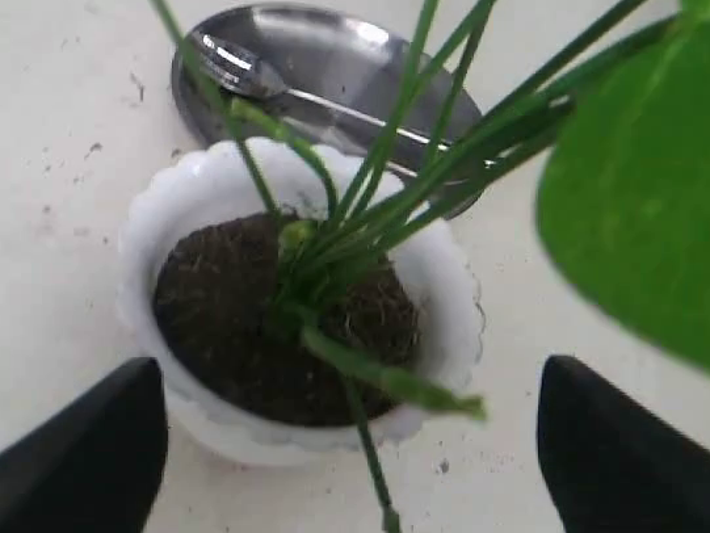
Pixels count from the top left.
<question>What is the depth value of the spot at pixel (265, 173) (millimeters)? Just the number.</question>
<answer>254</answer>
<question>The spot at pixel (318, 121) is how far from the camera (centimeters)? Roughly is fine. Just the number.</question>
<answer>40</answer>
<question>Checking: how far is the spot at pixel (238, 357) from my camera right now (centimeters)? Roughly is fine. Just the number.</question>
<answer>23</answer>
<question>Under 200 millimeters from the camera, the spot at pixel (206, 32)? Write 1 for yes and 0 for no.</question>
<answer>0</answer>
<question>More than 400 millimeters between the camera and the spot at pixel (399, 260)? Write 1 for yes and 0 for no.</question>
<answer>0</answer>
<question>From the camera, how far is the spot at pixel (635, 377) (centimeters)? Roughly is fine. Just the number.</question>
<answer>37</answer>
